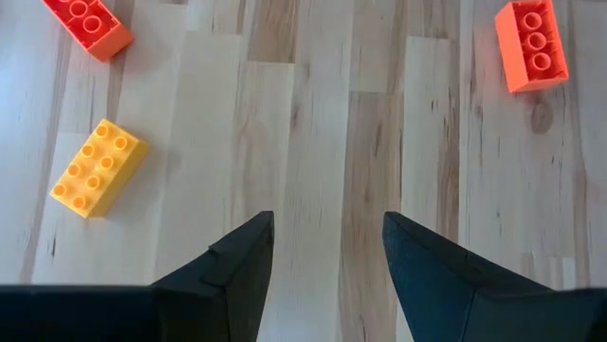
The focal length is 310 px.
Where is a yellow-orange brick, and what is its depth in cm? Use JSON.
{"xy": [108, 158], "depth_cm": 21.2}
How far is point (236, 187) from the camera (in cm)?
23.4
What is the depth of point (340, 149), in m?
0.238
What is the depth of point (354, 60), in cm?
24.7
